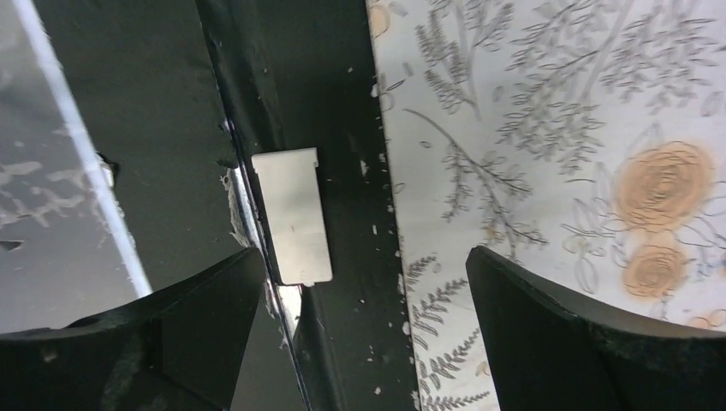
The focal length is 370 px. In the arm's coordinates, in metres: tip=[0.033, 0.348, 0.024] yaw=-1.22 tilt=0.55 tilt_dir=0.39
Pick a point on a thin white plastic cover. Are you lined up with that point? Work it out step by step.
Thin white plastic cover: at (283, 167)
Going straight down, the gripper lands at: (366, 237)
Offset right in the image ≈ -0.034 m
Offset up in the image ≈ 0.033 m
Image right, in the arm's axes = (cos(yaw), sin(yaw)) = (cos(-1.22), sin(-1.22)) = (0.344, -0.939)
Image up, in the arm's axes = (-sin(yaw), cos(yaw)) = (0.939, 0.344)
Move = offset right · image right + offset up · image up = -0.034 · (0.344, -0.939) + 0.033 · (0.939, 0.344) = (0.019, 0.043) m
Goal = tip + move = (0.033, 0.348) + (0.019, 0.043) = (0.052, 0.391) m
Distance to move = √(0.019² + 0.043²) = 0.047 m
Lined up (within 0.02 m)? 0.047 ≥ 0.02, so no
